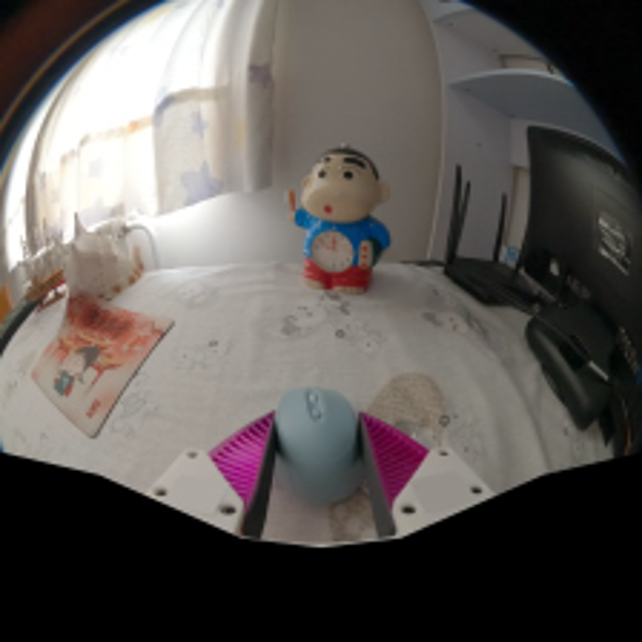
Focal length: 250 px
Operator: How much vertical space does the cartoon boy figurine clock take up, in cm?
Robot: As it sits, the cartoon boy figurine clock is 20 centimetres tall.
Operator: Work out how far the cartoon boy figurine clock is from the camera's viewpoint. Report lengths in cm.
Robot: From the viewpoint of this photo, the cartoon boy figurine clock is 34 centimetres away.
